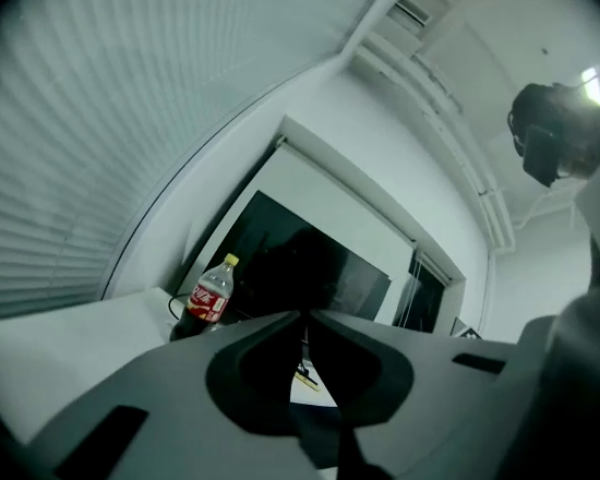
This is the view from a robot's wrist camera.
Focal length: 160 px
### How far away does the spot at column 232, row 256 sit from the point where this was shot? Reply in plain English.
In camera coordinates, the spot at column 232, row 256 has a depth of 13.4 inches.

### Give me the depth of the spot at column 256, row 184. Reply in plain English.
The spot at column 256, row 184 is at a depth of 31.7 inches.

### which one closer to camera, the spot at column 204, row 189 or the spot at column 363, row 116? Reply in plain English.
Comparing the spot at column 204, row 189 with the spot at column 363, row 116, the nearer to the camera is the spot at column 204, row 189.

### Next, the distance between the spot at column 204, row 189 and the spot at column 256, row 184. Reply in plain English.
The segment joining the spot at column 204, row 189 and the spot at column 256, row 184 has a length of 13.2 inches.

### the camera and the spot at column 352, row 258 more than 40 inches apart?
no

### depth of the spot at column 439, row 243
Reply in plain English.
The spot at column 439, row 243 sits 40.6 inches from the camera.

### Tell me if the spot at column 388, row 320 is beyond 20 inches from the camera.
yes

